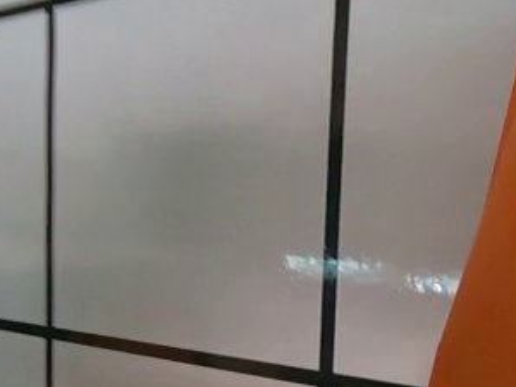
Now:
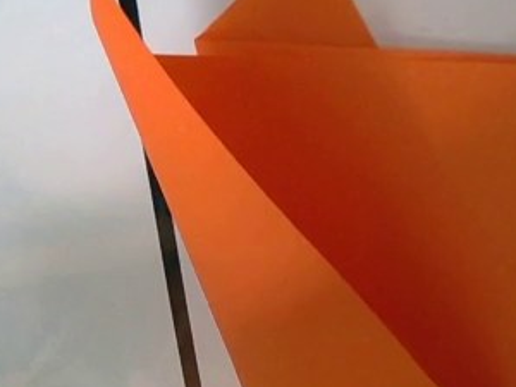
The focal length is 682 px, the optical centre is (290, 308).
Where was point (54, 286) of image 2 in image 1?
[208, 229]
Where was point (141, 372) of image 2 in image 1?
[279, 292]
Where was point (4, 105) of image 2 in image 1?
[198, 98]
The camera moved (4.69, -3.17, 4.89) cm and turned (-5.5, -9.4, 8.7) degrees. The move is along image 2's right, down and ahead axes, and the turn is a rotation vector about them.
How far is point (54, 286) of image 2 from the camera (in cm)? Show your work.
In image 1: (208, 229)
Lens distortion: small
Corrected for the turn = (208, 229) rotated by (5.5, 9.4, -8.7) degrees = (303, 168)
Parallax in x = 303 - 54 = 249 px
Pixels from centre = 303 - 290 = 13 px
Depth = (focal length * move right - pixels from centre * move ahead) / parallax = (682 * 4.69 - 13 * 4.89) / 249 = (3198.58 - 63.57) / 249 = 3135.01 / 249 = 12.6 cm
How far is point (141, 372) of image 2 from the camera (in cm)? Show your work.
In image 1: (279, 292)
Lens distortion: small
Corrected for the turn = (279, 292) rotated by (5.5, 9.4, -8.7) degrees = (384, 219)
Parallax in x = 384 - 141 = 243 px
Pixels from centre = 384 - 290 = 94 px
Depth = (focal length * move right - pixels from centre * move ahead) / parallax = (682 * 4.69 - 94 * 4.89) / 243 = (3198.58 - 459.66) / 243 = 2738.92 / 243 = 11.3 cm
